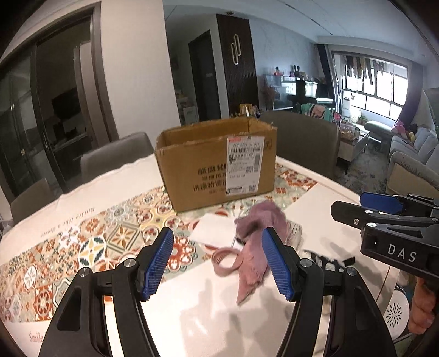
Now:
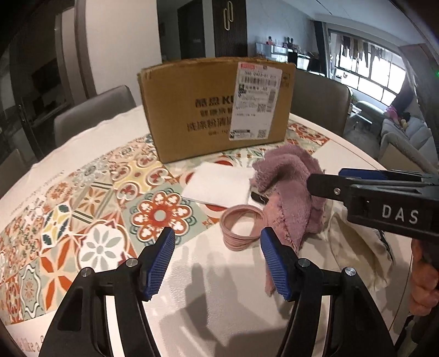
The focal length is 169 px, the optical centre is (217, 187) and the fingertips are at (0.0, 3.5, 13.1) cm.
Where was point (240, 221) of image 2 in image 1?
[226, 258]
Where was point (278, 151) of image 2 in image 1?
[258, 206]
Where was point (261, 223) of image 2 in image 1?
[239, 259]
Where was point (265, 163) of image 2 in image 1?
[243, 219]
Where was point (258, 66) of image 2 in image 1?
[243, 138]
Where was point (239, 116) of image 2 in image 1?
[231, 177]
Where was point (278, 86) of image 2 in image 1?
[262, 150]
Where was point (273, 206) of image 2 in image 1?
[247, 250]
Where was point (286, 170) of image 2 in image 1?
[258, 224]
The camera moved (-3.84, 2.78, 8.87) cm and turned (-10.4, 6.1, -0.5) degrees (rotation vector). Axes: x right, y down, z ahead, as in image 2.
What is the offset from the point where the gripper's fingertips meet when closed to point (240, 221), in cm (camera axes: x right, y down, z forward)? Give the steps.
Match in image 1: (226, 258)
Lens distortion: small
Without the rotation = (226, 258) rotated by (10.4, -6.1, 0.5) degrees = (207, 224)
Disparity in x = 207 - 240 = -33 px
Pixels from centre = 207 - 217 = -10 px
Depth = (focal length * move right - pixels from centre * move ahead) / disparity = (169 * (-3.84) - (-10) * 8.87) / (-33) = (-648.96 - (-88.7)) / (-33) = -560.26 / (-33) = 17.0 cm
Right of the camera ≈ 2.4 cm
Down from the camera ≈ 3.6 cm
From the fingertips = (right, down, depth) - fingertips = (2.4, 3.6, 17.0) - (0.0, 3.5, 13.1) = (2.4, 0.1, 3.9) cm
Would closing now pinch that exact spot? no
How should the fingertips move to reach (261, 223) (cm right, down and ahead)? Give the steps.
Match in image 1: (239, 259)
Lens distortion: small
Without the rotation = (239, 259) rotated by (10.4, -6.1, 0.5) degrees = (220, 225)
Disparity in x = 220 - 261 = -41 px
Pixels from centre = 220 - 217 = 3 px
Depth = (focal length * move right - pixels from centre * move ahead) / disparity = (169 * (-3.84) - 3 * 8.87) / (-41) = (-648.96 - 26.61) / (-41) = -675.57 / (-41) = 16.5 cm
Right of the camera ≈ 4.5 cm
Down from the camera ≈ 3.7 cm
From the fingertips = (right, down, depth) - fingertips = (4.5, 3.7, 16.5) - (0.0, 3.5, 13.1) = (4.5, 0.2, 3.4) cm
Would closing now pinch that exact spot? no
